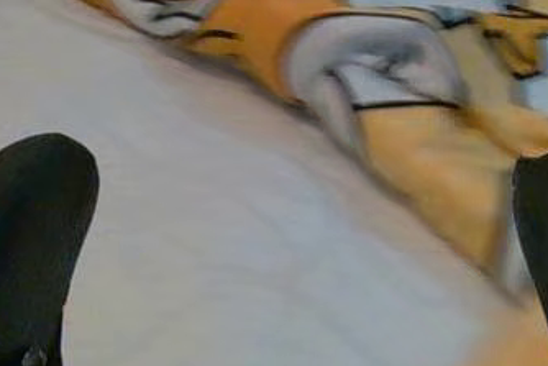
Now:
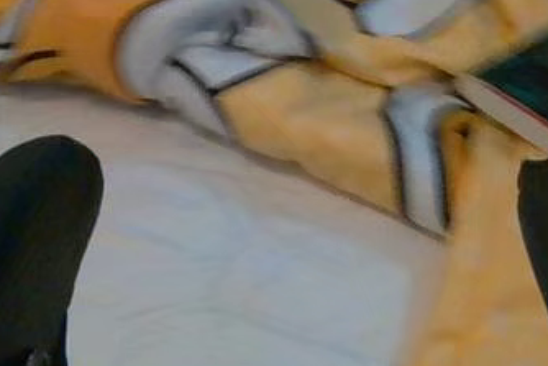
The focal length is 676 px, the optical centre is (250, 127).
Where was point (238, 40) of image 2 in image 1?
[395, 70]
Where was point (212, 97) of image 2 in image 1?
[354, 112]
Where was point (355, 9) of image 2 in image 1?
[520, 81]
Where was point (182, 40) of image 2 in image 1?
[346, 55]
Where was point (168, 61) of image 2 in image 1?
[326, 70]
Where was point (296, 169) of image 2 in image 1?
[408, 203]
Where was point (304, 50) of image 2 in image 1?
[454, 96]
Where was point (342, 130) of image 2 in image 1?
[461, 178]
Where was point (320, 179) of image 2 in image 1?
[427, 219]
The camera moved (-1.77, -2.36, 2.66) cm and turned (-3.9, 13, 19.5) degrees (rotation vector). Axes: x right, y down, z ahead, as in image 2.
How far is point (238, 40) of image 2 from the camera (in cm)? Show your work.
Same point in image 1: (395, 70)
Lens distortion: small
Without the rotation = (395, 70) rotated by (3.9, -13, -19.5) degrees = (208, 6)
Shift in y = 6 - 40 = -34 px
Pixels from centre = 6 - 127 = -121 px
Depth = (focal length * move down - pixels from centre * move ahead) / shift = (676 * (-2.36) - (-121) * 2.66) / (-34) = (-1595.36 - (-321.86)) / (-34) = -1273.5 / (-34) = 37.5 cm
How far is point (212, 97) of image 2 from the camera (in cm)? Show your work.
Same point in image 1: (354, 112)
Lens distortion: small
Without the rotation = (354, 112) rotated by (3.9, -13, -19.5) degrees = (184, 59)
Shift in y = 59 - 97 = -38 px
Pixels from centre = 59 - 127 = -68 px
Depth = (focal length * move down - pixels from centre * move ahead) / shift = (676 * (-2.36) - (-68) * 2.66) / (-38) = (-1595.36 - (-180.88)) / (-38) = -1414.48 / (-38) = 37.2 cm
